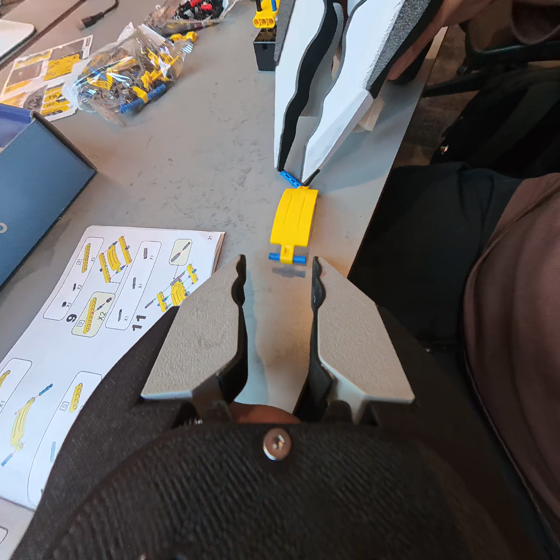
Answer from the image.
Question: Is the camera more than 38 cm away from the open instruction booklet at (100,303)? (yes/no)
Answer: no

Question: Compare the depth of the spot at pixel (521,481) and the spot at pixel (516,79); which is closer to the camera?
Answer: the spot at pixel (521,481)

Question: Does the spot at pixel (124,88) or the spot at pixel (274,236) sit farther from the camera?
Answer: the spot at pixel (124,88)

Question: The spot at pixel (184,342) vs the spot at pixel (559,460), which is nearer the lens?
Answer: the spot at pixel (184,342)

Question: Say the depth of the spot at pixel (5,398).
Answer: 14.6 cm

